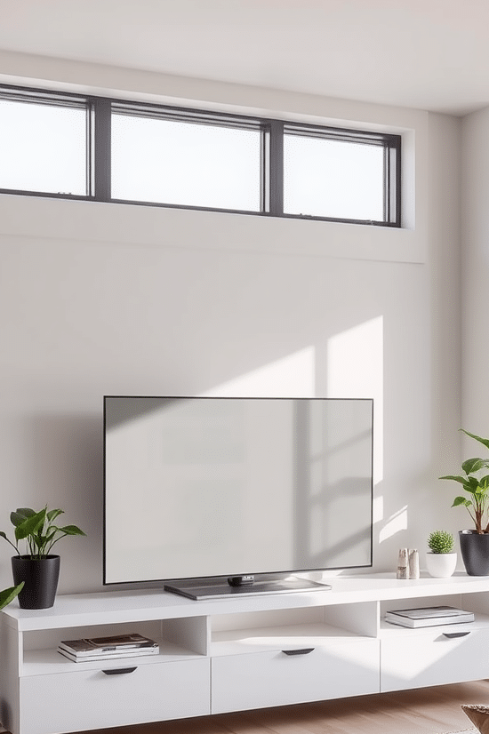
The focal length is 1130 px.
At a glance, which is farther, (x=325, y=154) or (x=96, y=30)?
(x=325, y=154)

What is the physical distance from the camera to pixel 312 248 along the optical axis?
5376 mm

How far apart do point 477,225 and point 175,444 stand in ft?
6.58

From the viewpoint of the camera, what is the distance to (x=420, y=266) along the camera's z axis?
5692mm

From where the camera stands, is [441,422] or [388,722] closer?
[388,722]

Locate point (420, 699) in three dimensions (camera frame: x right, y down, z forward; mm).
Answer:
(823, 1557, 5146)

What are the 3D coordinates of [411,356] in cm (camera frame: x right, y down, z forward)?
(84, -5, 566)

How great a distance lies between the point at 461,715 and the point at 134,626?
4.86 ft

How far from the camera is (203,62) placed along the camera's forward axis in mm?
4929

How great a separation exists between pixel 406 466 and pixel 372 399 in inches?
16.8

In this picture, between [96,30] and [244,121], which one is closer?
[96,30]

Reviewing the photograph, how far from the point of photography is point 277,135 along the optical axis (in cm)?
542

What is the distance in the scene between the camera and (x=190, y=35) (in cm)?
459

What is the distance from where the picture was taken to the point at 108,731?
15.1ft

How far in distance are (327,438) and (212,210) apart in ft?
3.82

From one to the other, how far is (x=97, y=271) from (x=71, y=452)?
0.79 metres

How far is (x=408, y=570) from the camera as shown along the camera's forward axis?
16.9 feet

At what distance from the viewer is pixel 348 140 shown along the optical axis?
5630 millimetres

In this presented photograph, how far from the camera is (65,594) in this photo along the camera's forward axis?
15.5ft

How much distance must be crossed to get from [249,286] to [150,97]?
0.93m

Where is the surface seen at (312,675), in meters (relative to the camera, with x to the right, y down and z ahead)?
(0.29, 1.31, 4.70)
